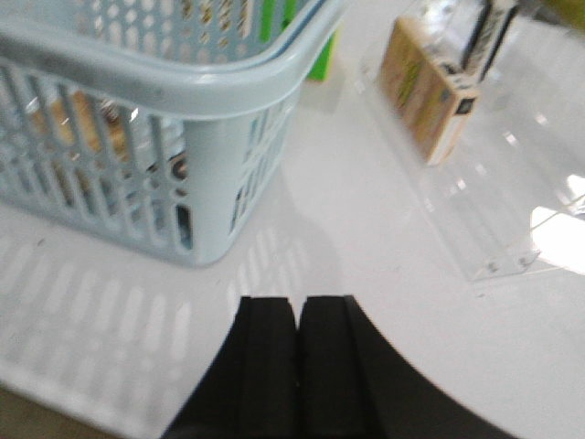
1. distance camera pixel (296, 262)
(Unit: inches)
Estimated at 14.8 in.
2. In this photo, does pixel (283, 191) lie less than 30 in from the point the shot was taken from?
yes
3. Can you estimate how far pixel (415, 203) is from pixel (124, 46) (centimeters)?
Around 32.6 cm.
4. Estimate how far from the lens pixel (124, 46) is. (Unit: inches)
About 17.7 in.
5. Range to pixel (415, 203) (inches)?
Somewhere near 17.3 in.
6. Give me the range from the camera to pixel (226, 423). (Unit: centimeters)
It's roughly 7.1 cm from the lens.
